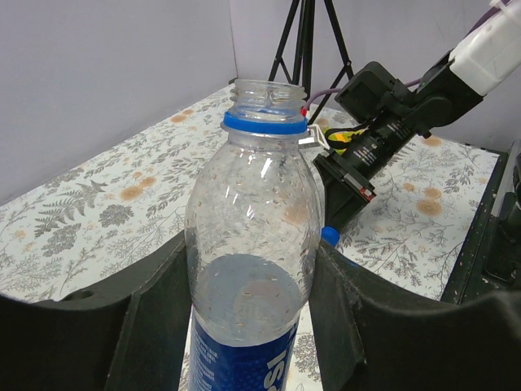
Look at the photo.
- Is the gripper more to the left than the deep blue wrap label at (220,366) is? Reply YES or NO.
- NO
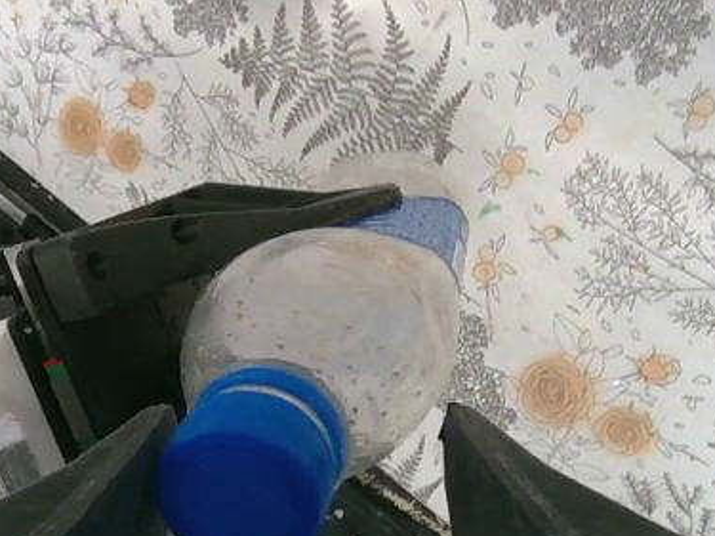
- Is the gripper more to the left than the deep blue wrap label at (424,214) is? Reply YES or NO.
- YES
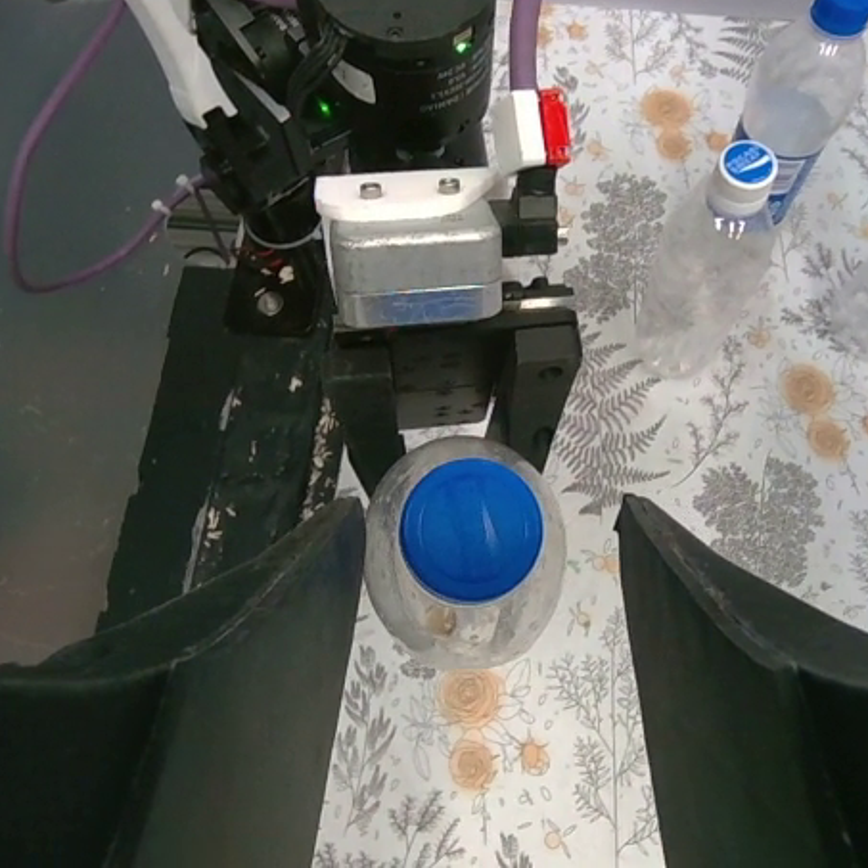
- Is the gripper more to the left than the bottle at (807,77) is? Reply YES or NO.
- YES
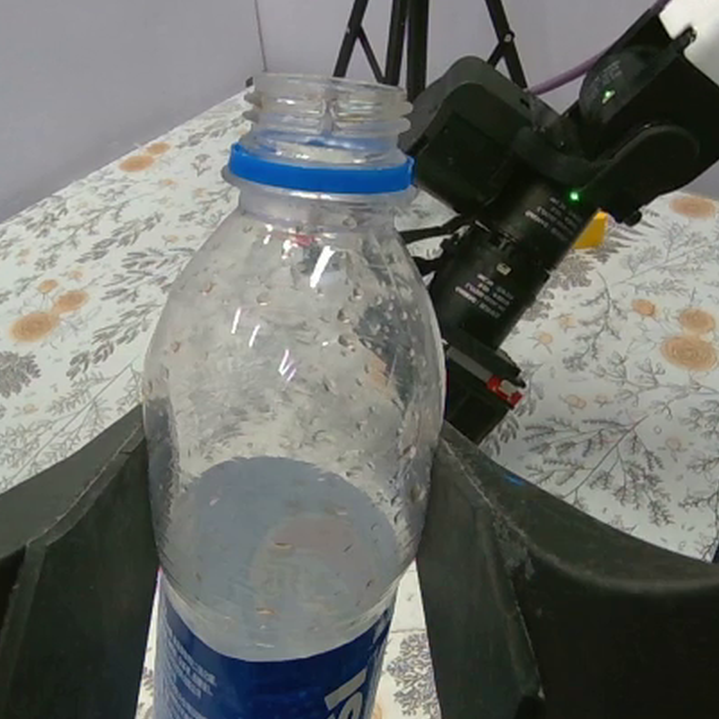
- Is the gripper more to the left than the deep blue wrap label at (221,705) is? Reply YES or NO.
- NO
